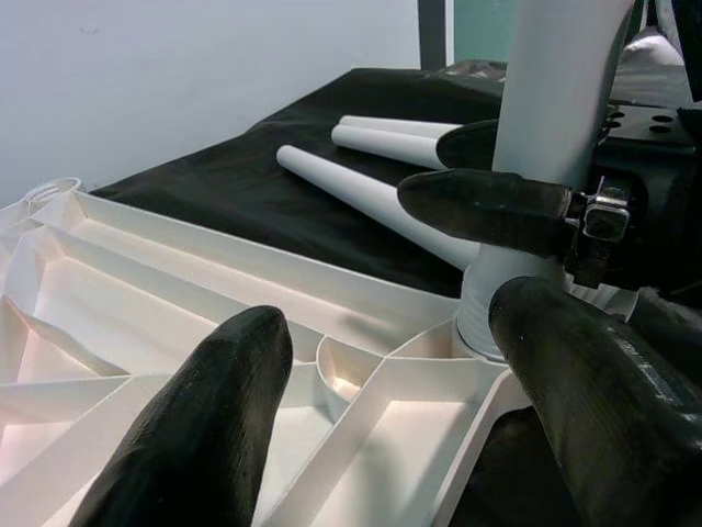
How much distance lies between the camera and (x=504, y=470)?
20.4 cm

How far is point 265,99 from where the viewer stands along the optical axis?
2.244ft

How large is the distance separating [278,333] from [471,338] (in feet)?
0.477

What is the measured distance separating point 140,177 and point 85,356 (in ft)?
1.067

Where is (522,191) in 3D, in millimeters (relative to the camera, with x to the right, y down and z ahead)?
(58, -24, 155)

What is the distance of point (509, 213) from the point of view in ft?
0.516

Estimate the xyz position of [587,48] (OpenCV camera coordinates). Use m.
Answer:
(0.073, -0.067, 0.140)

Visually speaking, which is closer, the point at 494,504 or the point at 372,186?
the point at 494,504

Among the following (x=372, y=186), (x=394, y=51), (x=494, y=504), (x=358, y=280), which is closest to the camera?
(x=494, y=504)

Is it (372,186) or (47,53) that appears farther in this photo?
(47,53)

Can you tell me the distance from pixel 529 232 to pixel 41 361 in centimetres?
29.9

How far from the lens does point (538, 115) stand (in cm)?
15.3

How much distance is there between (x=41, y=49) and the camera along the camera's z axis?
491 millimetres

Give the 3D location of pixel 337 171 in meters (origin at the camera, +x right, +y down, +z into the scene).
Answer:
(-0.019, -0.086, 0.430)

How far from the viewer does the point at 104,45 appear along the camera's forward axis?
525mm

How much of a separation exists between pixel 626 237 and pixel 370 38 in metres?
0.734

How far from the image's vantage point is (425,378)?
219 millimetres

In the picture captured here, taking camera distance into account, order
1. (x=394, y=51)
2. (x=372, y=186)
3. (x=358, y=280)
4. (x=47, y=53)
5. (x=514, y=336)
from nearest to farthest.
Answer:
(x=514, y=336), (x=358, y=280), (x=372, y=186), (x=47, y=53), (x=394, y=51)

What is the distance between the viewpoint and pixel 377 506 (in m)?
0.181

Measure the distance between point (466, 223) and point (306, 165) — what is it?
315 millimetres

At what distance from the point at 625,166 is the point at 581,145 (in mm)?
16

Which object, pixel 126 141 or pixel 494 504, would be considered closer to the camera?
pixel 494 504

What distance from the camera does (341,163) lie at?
51.0 centimetres
